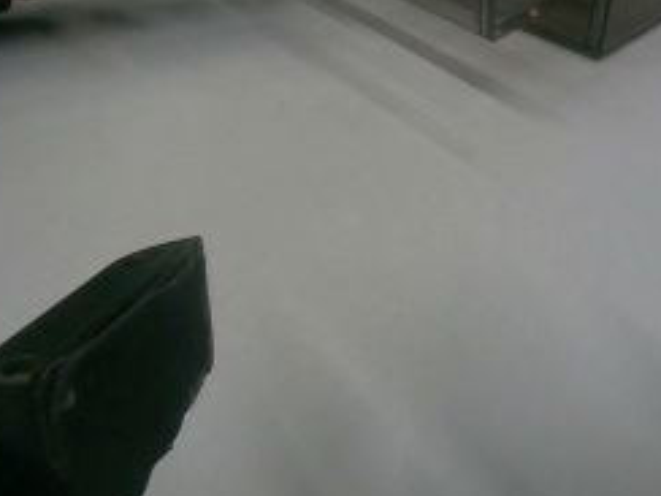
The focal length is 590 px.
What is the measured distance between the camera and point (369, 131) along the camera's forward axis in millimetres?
231

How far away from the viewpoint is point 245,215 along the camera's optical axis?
8.08 inches

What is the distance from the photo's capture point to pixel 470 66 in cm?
25.7

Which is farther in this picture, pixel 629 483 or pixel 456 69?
pixel 456 69

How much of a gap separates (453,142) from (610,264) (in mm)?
78

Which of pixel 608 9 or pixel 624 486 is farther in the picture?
pixel 608 9

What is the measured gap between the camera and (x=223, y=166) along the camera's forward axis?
0.23 metres

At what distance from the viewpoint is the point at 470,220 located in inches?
7.49

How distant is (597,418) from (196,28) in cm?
26.5

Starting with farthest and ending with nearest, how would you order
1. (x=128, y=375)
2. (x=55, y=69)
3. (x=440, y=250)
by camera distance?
1. (x=55, y=69)
2. (x=440, y=250)
3. (x=128, y=375)

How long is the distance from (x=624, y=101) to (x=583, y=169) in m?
0.05

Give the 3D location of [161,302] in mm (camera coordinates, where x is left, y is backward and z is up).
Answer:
(20, -75, -6)

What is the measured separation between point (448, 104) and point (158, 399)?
193 mm

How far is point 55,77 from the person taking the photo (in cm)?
28.7

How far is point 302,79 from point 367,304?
0.13 meters

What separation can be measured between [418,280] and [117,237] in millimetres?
101

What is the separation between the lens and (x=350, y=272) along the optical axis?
0.596 ft

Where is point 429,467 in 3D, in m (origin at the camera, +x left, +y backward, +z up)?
(-0.023, -0.137, -0.051)

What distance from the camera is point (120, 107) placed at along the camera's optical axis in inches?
10.33

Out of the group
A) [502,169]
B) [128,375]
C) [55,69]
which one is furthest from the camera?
[55,69]

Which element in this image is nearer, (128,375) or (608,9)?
(128,375)

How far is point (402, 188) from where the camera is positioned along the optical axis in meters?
0.20

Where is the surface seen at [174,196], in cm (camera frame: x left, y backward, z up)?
(5.3, -21.7, 1.8)
